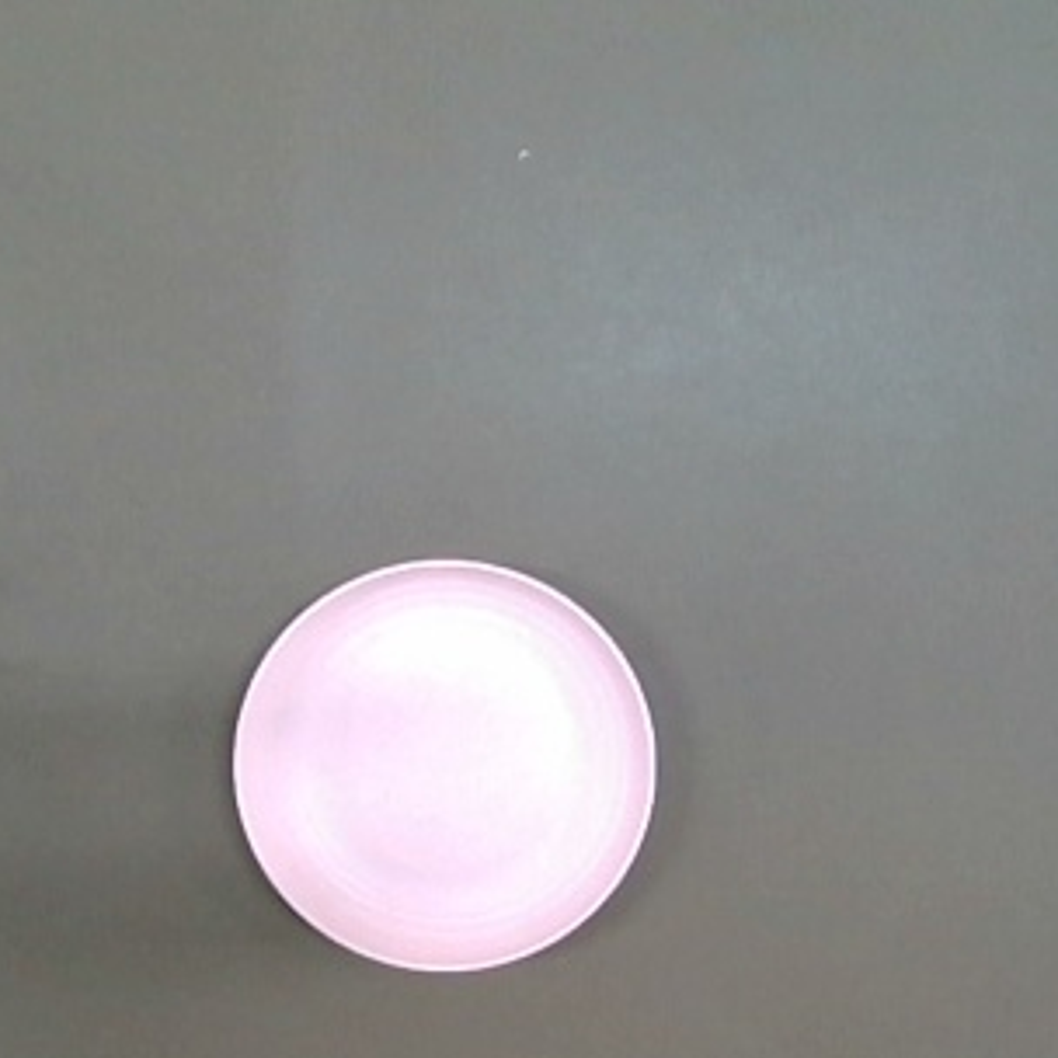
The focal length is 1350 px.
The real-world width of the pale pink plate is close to 19.7 centimetres.
